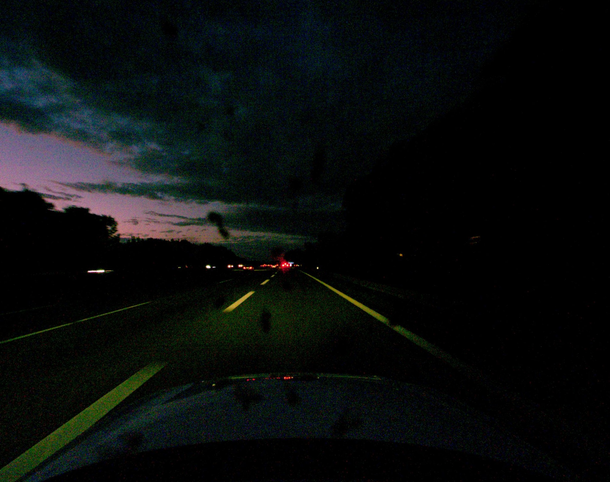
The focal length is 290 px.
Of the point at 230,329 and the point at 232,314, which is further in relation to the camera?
the point at 232,314

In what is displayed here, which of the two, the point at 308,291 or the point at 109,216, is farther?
the point at 109,216

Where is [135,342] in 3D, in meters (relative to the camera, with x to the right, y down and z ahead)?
(-3.38, 2.00, 5.42)

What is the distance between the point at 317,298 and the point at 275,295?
2.42 meters

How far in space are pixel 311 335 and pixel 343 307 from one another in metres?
4.01

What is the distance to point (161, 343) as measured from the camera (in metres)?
5.35

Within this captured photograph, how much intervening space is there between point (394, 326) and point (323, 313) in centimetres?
243

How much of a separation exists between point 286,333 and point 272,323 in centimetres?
113

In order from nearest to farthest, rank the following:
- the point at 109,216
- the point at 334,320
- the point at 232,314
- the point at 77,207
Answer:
1. the point at 334,320
2. the point at 232,314
3. the point at 77,207
4. the point at 109,216

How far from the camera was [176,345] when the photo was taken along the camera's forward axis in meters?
5.22

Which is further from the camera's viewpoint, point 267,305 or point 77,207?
point 77,207

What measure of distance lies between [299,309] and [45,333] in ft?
21.9

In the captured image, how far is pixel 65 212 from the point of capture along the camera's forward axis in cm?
5881

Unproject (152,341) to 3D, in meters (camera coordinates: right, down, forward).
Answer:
(-3.08, 2.01, 5.53)

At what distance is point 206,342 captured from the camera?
5.44m

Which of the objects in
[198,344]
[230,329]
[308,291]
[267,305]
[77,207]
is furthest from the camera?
[77,207]

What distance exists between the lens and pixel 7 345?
5249 mm

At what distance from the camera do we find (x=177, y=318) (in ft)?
25.8

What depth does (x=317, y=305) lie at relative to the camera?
10304 millimetres

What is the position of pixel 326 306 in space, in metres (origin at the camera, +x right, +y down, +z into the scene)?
(0.77, 2.28, 10.02)

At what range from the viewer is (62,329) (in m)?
6.56

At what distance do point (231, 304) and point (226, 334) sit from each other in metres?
4.68

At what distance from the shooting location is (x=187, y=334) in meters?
6.06
